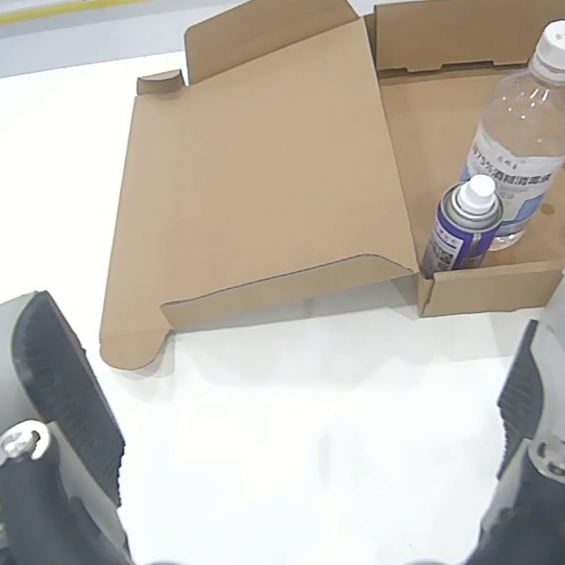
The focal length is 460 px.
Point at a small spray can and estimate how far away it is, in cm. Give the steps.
Location: (471, 209)
Opposite edges: (436, 220), (493, 237)
Apparent size = √((493 − 436)² + (237 − 220)²) = 59 px
True size ≈ 4.0 cm
Depth = focal length × true size ÷ apparent size = 460 × 4.0 ÷ 59 = 31.2 cm
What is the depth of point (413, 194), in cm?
43.8
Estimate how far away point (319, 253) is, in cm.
36.1
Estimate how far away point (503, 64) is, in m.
0.50
